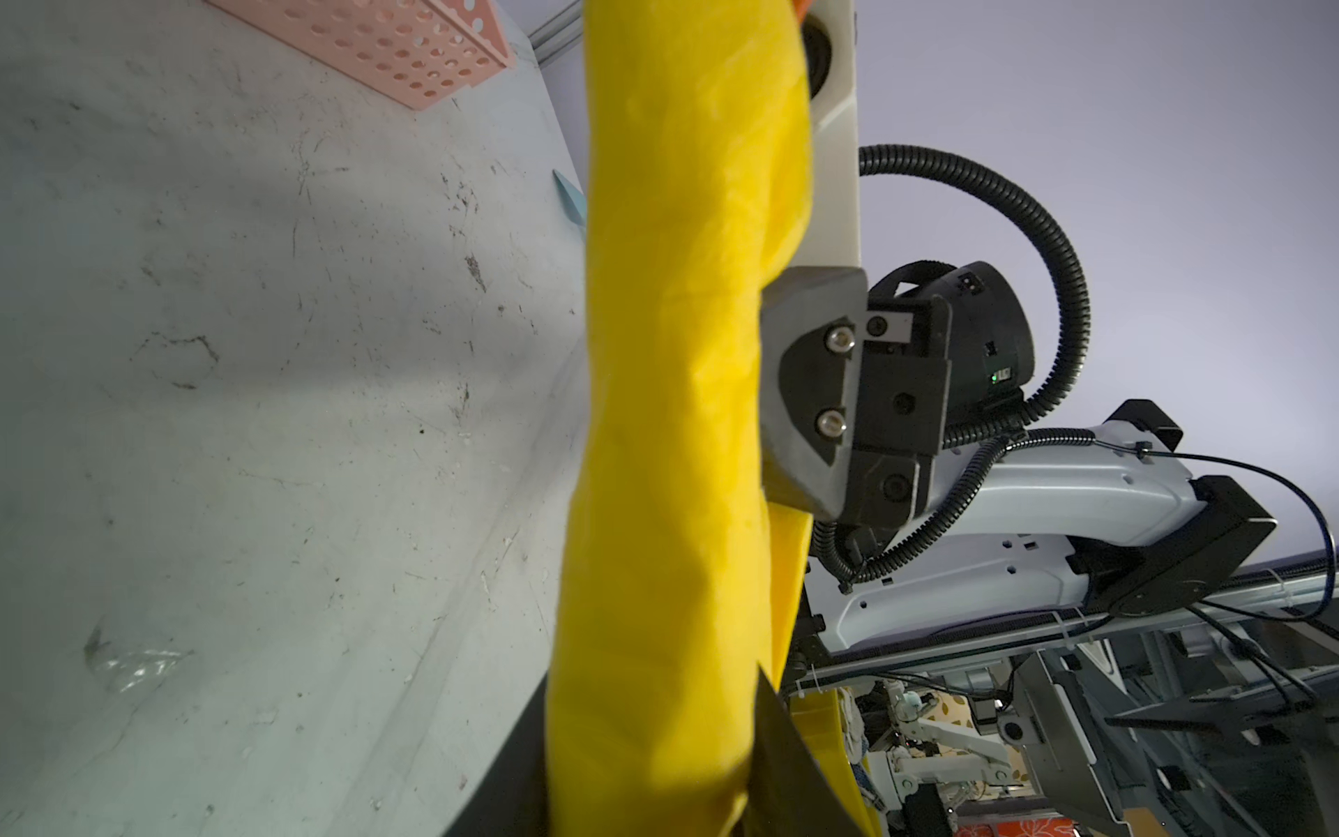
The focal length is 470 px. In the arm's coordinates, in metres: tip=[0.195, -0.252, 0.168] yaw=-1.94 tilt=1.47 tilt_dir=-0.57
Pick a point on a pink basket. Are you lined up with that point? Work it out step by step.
Pink basket: pixel (415, 47)
Spot straight below the gripper: (183, 801)
Error right in the picture ≈ -0.136 m (measured in the arm's xy plane; from this camera angle, the point appears right of the landing spot)
Error up in the picture ≈ 0.324 m
Picture right, in the arm's axes = (cos(yaw), sin(yaw)) = (cos(-1.94), sin(-1.94)) = (-0.361, -0.933)
Picture up, in the arm's axes = (-sin(yaw), cos(yaw)) = (0.933, -0.361)
Move = error right * picture right + error up * picture up = -0.136 * (-0.361, -0.933) + 0.324 * (0.933, -0.361) = (0.351, 0.010) m
Target = tip + move = (0.195, -0.252) + (0.351, 0.010) = (0.546, -0.242) m
Length of the move = sqrt(0.351^2 + 0.010^2) = 0.351 m
Lined up (within 0.02 m)? 0.351 >= 0.02, so no
